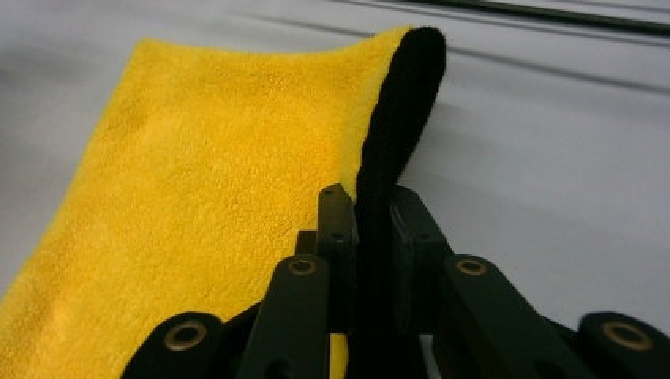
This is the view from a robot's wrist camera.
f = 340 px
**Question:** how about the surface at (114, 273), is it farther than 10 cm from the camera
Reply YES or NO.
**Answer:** YES

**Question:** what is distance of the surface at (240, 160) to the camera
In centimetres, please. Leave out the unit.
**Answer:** 14.8

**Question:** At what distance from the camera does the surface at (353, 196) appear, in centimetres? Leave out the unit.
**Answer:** 9.0

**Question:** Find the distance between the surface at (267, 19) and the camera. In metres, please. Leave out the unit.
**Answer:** 0.183

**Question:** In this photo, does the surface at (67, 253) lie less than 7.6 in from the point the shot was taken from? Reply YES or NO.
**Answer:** YES

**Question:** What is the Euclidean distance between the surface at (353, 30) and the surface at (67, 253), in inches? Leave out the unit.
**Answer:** 6.5

